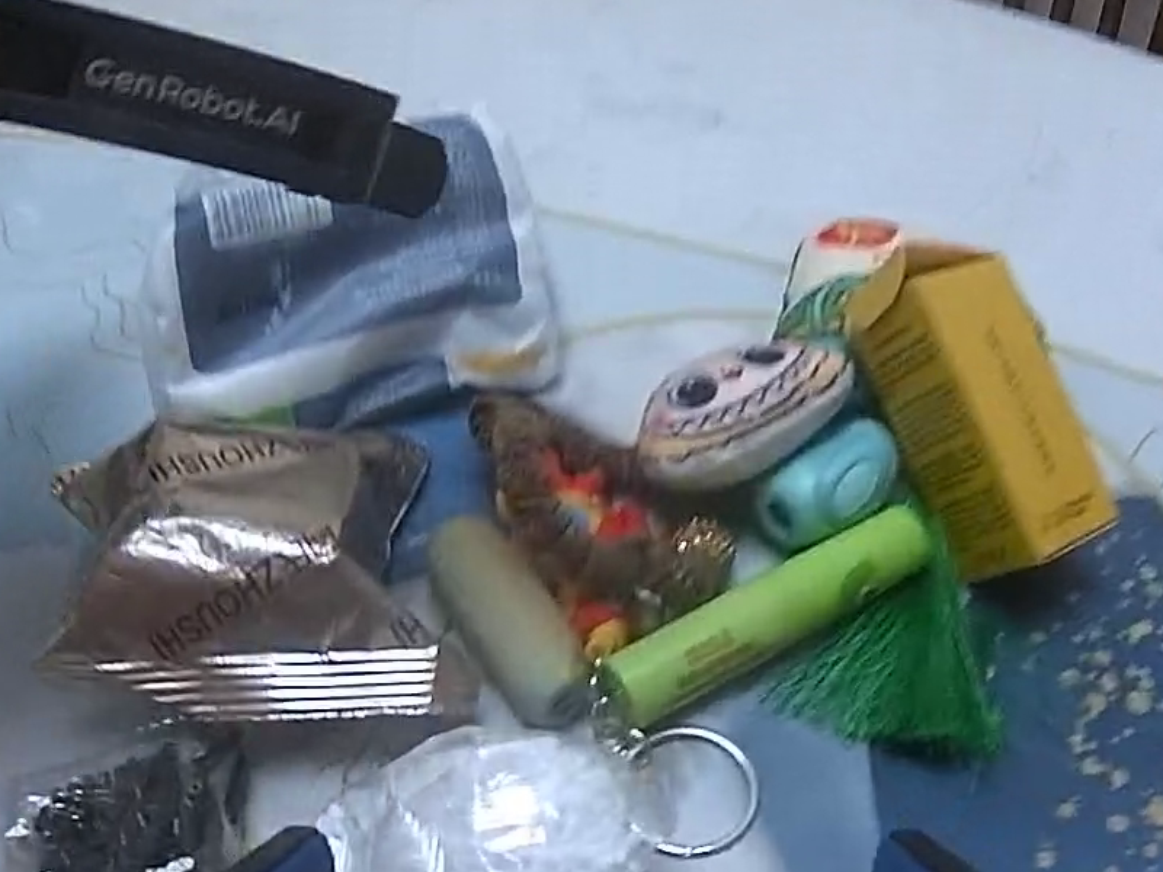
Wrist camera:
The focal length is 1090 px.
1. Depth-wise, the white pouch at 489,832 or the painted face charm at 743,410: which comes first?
white pouch
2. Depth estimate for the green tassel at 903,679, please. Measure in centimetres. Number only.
23.6
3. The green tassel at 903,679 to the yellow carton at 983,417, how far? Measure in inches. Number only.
2.4
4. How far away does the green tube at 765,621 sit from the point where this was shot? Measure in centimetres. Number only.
23.4
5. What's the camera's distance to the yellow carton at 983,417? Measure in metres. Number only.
0.231
